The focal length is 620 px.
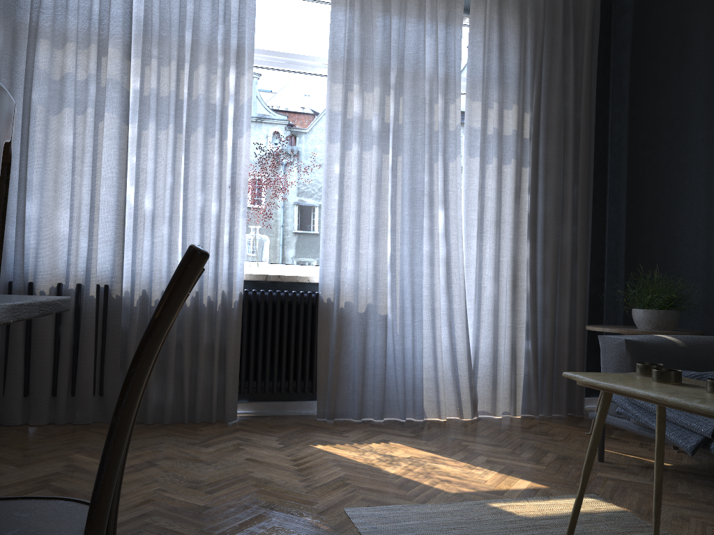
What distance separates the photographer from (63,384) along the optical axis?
3.23 meters

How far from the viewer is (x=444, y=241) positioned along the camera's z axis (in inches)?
149

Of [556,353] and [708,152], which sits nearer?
[708,152]

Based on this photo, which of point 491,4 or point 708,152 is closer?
point 708,152

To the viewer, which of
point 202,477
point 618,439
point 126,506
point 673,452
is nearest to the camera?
point 126,506

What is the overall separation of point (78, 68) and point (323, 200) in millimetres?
1479

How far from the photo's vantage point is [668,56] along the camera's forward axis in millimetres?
3829

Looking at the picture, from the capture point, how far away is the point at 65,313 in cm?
324

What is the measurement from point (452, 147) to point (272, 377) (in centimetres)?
176

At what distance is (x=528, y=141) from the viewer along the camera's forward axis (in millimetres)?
3932

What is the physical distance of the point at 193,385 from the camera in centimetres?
341

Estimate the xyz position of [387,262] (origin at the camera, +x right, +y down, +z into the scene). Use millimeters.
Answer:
(180, -85, 3665)

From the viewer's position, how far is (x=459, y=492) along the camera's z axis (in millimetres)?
2373

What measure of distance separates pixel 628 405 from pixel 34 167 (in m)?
3.11

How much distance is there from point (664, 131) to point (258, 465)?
3128mm

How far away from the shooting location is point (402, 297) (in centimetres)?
370

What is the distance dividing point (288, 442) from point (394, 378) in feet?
2.91

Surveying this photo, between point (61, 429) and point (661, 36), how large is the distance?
13.7 feet

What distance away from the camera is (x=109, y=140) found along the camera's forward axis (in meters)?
3.34

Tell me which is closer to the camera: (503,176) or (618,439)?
(618,439)

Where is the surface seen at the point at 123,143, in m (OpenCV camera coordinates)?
(-1.25, -0.72, 3.31)

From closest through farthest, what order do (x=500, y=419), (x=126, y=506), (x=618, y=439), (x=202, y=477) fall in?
(x=126, y=506) < (x=202, y=477) < (x=618, y=439) < (x=500, y=419)

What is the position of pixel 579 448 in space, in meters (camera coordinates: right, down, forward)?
(1.13, 0.87, 3.14)
